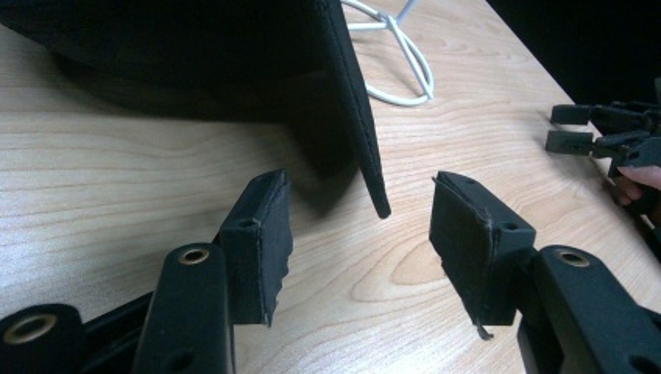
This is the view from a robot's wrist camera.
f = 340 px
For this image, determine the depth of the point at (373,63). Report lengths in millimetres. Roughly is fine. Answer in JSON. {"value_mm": 292}
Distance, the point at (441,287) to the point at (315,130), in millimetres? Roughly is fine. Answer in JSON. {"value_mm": 119}
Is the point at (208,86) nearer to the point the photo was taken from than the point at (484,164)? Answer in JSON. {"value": true}
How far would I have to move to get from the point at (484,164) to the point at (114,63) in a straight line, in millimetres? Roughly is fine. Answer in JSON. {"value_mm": 269}
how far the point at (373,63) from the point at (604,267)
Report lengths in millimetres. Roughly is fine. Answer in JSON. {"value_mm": 259}
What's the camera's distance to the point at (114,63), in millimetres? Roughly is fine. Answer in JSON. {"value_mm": 126}
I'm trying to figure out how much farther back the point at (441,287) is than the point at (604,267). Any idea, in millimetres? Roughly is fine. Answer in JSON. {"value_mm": 127}
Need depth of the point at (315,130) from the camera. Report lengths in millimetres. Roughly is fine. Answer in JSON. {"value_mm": 211}
